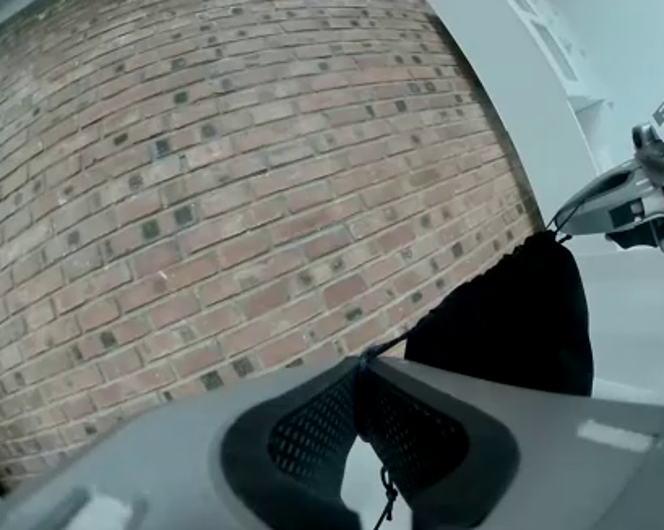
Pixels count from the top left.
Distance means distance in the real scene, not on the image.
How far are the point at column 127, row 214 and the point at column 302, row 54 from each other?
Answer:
Roughly 60.8 cm.
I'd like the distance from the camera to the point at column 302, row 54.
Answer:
Roughly 54.3 cm.
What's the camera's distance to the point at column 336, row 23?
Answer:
Roughly 56.8 cm.
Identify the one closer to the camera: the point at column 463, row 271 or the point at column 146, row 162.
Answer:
The point at column 146, row 162.
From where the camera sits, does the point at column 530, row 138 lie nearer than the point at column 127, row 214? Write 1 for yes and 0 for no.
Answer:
0
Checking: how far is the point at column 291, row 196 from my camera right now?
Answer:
Roughly 54.1 cm.
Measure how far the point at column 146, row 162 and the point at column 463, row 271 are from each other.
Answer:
Roughly 86.6 cm.
